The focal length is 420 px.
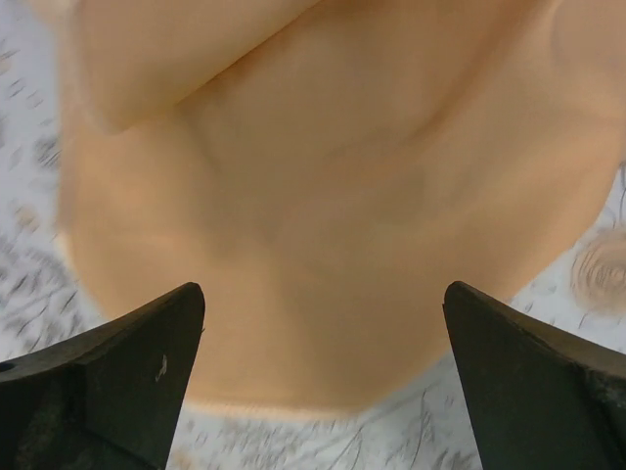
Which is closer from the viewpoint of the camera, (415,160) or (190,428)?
(415,160)

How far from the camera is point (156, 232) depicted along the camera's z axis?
0.695 ft

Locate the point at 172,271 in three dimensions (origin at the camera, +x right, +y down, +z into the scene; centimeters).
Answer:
(-7.1, 1.9, 21.6)

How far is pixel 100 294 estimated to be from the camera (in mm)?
229

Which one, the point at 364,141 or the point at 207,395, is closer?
the point at 364,141

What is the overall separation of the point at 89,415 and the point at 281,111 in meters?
0.139

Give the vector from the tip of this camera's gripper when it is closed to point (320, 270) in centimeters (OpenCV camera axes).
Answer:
(0.0, -0.3, 5.0)

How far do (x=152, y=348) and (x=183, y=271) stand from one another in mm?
110

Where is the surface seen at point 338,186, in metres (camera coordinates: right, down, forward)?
(0.012, -0.021, 0.187)

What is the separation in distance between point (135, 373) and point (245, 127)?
4.74 inches

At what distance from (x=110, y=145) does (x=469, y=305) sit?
17.6cm

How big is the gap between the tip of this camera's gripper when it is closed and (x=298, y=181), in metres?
0.061

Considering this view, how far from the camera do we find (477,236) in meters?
0.179

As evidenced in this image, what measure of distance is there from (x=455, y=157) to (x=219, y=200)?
4.23 inches

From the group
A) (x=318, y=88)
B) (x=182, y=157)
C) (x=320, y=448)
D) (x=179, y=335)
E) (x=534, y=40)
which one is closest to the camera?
(x=179, y=335)

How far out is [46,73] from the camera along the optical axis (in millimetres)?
202

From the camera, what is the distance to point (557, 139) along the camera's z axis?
16.2 cm

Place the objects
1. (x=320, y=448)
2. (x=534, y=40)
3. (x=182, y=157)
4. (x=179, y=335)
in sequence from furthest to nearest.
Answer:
1. (x=320, y=448)
2. (x=182, y=157)
3. (x=534, y=40)
4. (x=179, y=335)

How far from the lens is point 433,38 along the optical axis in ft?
0.537

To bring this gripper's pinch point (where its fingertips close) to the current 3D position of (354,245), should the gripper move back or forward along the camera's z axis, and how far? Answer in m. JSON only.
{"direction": "forward", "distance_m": 0.044}

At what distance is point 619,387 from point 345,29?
15.5 centimetres

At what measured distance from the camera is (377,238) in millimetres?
190

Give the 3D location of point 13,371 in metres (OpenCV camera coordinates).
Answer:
(-0.053, 0.024, 0.075)

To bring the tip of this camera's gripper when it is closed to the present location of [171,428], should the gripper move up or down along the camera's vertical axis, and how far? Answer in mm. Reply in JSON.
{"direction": "down", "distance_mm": 36}

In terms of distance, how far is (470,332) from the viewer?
4.81 inches

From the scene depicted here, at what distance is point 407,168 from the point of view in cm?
17.9
